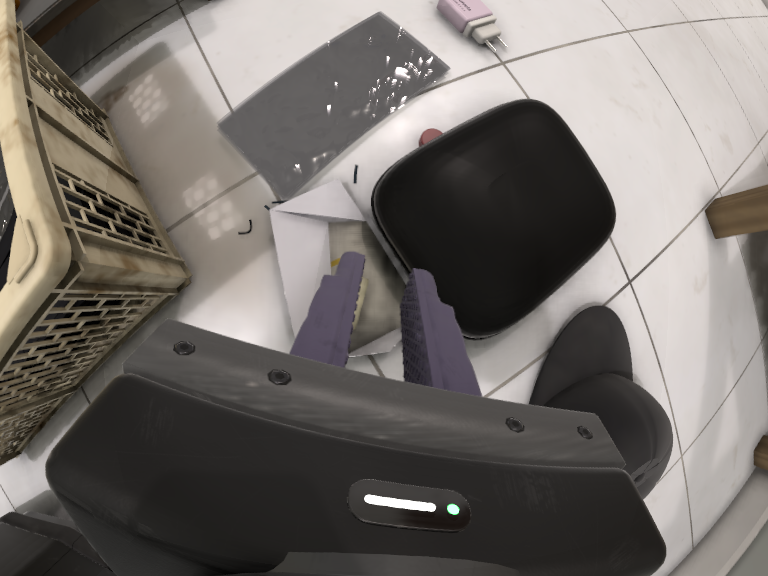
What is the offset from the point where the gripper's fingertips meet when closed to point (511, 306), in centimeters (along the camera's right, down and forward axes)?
(10.3, 1.8, 9.3)

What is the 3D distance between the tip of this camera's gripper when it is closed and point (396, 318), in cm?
14.7

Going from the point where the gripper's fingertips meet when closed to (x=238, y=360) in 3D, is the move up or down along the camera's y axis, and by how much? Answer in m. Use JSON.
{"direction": "down", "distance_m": 0.017}

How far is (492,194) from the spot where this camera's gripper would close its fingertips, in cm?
14.2

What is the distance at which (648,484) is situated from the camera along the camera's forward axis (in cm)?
25.2

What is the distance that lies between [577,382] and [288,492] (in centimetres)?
35.6

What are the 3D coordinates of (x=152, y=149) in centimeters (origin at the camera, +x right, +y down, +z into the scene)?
(-24.3, -14.6, 30.8)

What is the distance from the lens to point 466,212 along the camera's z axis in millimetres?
271

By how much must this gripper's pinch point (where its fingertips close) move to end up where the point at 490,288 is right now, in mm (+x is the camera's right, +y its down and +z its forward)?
(84, 3, 89)

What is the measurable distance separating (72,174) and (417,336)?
9.59 inches

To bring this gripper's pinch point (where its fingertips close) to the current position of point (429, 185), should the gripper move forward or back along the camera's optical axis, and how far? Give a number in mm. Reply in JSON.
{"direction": "forward", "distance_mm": 86}

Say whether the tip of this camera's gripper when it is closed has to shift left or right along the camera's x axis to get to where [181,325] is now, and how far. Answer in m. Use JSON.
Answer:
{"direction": "left", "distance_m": 0.044}

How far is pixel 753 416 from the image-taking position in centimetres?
40.0

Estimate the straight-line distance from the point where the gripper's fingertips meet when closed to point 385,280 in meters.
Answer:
0.143

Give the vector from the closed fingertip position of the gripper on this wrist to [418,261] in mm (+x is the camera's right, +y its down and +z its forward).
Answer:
(28, -18, 99)

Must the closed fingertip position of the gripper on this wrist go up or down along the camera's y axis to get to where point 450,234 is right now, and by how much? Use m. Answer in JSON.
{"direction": "up", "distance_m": 0.038}

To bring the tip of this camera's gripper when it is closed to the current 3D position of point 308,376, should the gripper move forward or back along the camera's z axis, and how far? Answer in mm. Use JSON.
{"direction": "back", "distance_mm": 116}

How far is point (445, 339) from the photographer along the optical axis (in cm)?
12.1

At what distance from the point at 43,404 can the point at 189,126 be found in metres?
0.319

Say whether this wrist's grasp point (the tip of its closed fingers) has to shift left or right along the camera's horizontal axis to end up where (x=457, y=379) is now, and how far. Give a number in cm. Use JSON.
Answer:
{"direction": "right", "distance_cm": 2.2}
